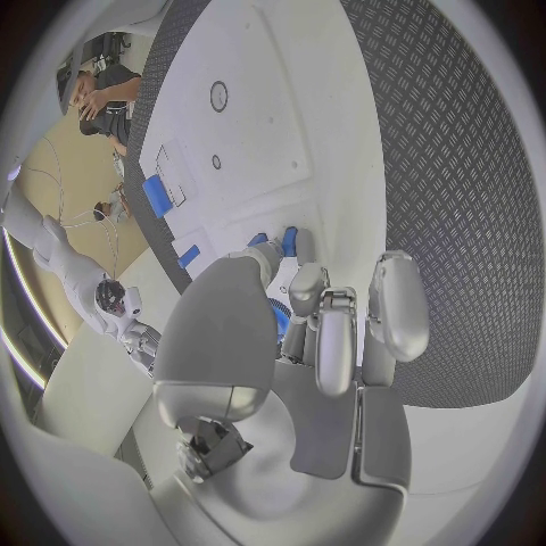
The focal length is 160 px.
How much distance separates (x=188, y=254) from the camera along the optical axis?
222 millimetres

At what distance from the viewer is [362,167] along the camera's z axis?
8.4 cm

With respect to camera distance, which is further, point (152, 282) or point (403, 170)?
point (152, 282)

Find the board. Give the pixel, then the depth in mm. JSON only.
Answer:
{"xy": [262, 114], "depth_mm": 90}

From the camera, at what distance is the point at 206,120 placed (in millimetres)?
112

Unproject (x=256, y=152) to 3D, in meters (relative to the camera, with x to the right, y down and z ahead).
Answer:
(-0.016, -0.079, 0.110)

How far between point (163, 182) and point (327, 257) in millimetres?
276

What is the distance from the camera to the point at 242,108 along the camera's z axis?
9.3 centimetres

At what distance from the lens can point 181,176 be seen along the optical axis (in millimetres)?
158

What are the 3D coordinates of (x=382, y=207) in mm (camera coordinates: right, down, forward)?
(76, -38, 90)

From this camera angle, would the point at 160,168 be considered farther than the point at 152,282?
No

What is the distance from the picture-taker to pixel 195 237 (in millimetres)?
228

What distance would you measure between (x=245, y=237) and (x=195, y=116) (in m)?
0.122

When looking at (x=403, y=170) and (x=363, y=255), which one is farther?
(x=363, y=255)

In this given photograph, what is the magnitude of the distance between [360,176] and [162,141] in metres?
0.263

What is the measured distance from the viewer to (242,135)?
0.106 meters

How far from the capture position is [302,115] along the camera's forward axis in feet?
0.269
